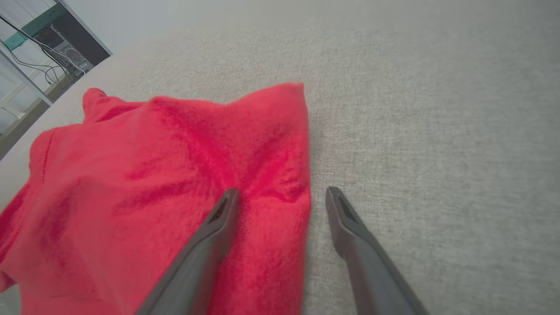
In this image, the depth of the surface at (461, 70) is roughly 11.6 centimeters.
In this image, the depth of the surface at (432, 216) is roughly 8.5 centimeters.
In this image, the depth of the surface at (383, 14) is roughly 17.6 centimeters.
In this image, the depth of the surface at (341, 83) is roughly 14.1 centimeters.
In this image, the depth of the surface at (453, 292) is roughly 7.2 centimeters.
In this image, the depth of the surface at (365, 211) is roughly 9.4 centimeters.
